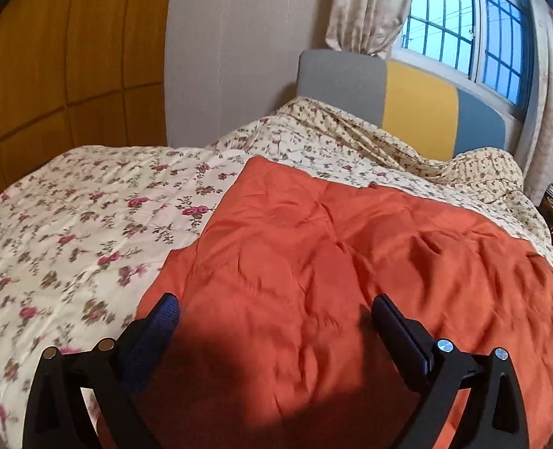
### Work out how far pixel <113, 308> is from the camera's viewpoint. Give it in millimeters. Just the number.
151

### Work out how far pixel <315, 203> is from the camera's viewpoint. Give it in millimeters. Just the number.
194

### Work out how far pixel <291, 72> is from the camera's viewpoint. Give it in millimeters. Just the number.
1116

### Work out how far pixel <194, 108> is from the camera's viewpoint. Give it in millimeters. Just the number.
1366

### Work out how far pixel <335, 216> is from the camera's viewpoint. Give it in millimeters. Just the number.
179

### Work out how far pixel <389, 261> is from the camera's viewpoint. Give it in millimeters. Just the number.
133

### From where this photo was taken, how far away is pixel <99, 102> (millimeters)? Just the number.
826

